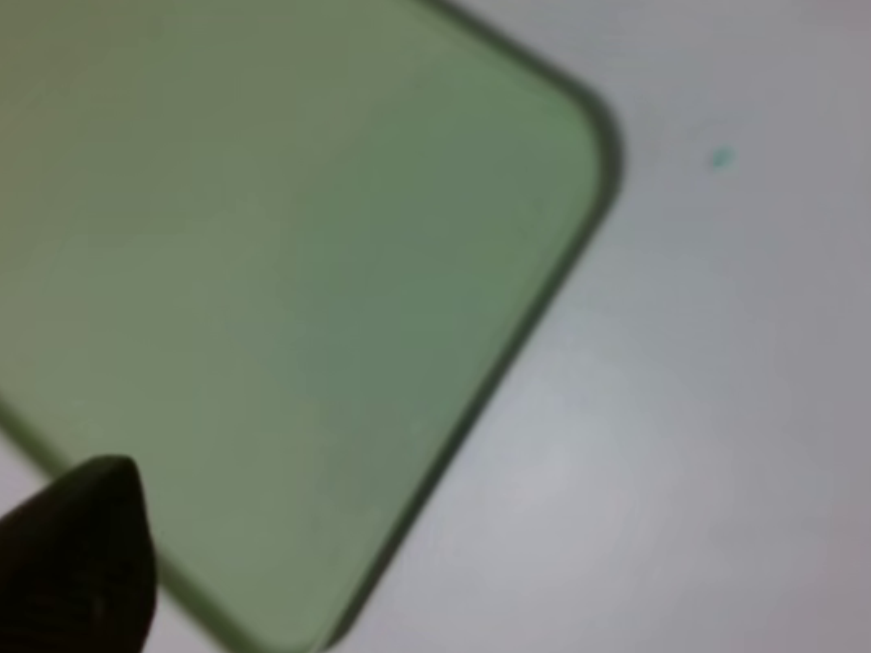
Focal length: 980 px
How far forward until the jaws are level with the tray at (279, 205)?
29.9 cm

which way to nudge the arm for the tray at (279, 205), left or right
left

